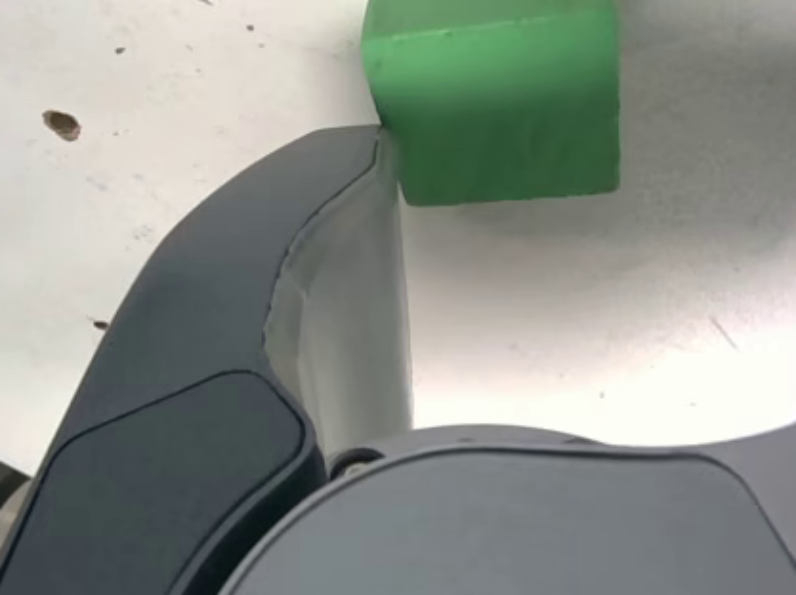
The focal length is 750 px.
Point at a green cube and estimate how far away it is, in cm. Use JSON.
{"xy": [491, 58], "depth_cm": 11.0}
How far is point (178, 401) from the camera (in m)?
0.073
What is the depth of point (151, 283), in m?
0.089
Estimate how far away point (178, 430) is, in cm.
7.1
